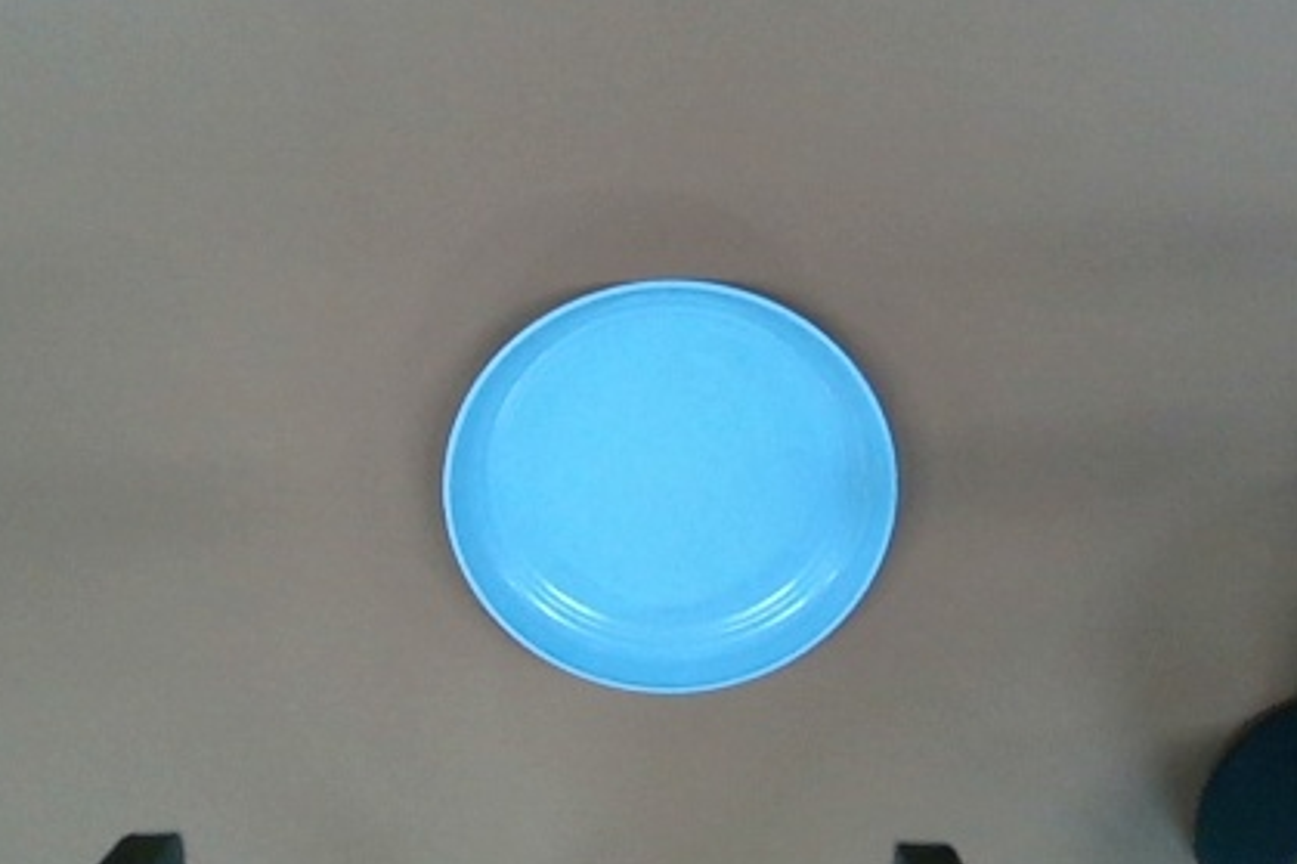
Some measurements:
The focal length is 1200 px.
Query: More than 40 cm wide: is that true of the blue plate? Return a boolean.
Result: false
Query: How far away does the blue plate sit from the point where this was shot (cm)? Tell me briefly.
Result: The estimated depth of the blue plate from the camera is 53.6 cm.
